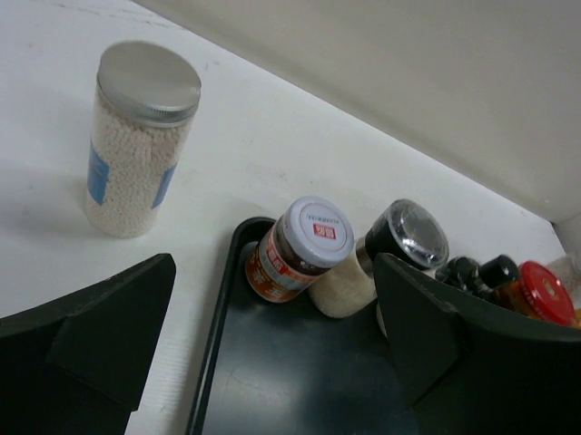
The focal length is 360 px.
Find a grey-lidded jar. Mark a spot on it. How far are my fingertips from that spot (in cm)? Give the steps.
Where the fingertips would meet: pixel (272, 261), depth ~ 14.9 cm
Grey-lidded jar: pixel (148, 86), depth ~ 19.9 cm
Forward = object depth - fingertip depth = 19.9 - 14.9 = 5.0 cm
Right of the fingertips ~ -7.2 cm
Down from the fingertips ~ -9.4 cm
Total distance = sqrt(forward**2 + right**2 + down**2) = sqrt(5.0**2 + (-7.2)**2 + (-9.4)**2) = 12.9 cm
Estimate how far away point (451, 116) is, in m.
0.626
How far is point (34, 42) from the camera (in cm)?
36.7
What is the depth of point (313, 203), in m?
0.294
